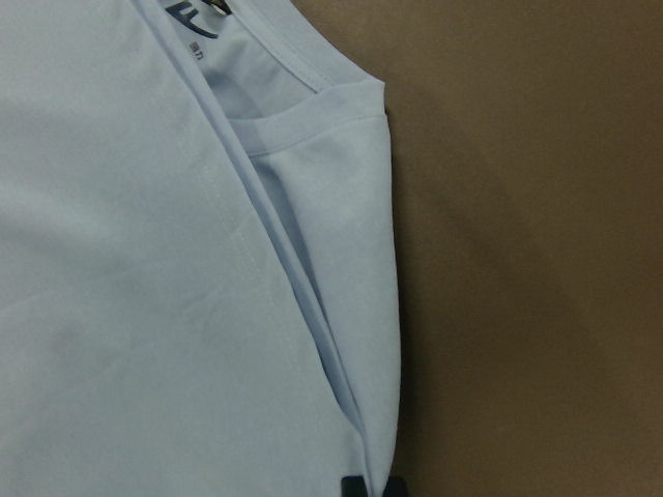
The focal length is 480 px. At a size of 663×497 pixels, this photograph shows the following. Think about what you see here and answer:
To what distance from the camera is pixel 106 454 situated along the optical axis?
0.213m

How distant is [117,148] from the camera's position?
9.03 inches

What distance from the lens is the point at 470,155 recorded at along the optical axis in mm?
209

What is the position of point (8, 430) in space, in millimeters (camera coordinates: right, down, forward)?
(-149, 84, 219)

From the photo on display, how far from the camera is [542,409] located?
0.639 feet

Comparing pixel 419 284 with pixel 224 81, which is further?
pixel 224 81

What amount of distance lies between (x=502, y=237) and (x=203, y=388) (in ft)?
0.473

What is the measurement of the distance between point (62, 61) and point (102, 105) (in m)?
0.036

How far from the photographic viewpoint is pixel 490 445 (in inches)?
7.74

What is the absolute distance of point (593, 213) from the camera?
0.653 feet

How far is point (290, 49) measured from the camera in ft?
0.744

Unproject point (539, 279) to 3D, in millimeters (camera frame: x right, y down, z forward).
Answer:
(86, 13, 200)

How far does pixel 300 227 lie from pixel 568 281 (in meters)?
0.113

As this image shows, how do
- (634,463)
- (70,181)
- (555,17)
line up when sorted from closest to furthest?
(634,463) → (555,17) → (70,181)

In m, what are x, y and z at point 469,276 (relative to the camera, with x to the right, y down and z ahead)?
(0.058, 0.013, 0.205)

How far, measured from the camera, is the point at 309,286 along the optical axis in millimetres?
195

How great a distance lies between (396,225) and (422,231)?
0.038 feet

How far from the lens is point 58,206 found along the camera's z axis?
0.230 metres

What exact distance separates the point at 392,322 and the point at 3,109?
0.225 meters

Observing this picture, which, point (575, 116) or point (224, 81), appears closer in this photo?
point (575, 116)

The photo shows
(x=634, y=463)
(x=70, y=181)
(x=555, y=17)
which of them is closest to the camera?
(x=634, y=463)

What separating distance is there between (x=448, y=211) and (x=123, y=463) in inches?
7.11
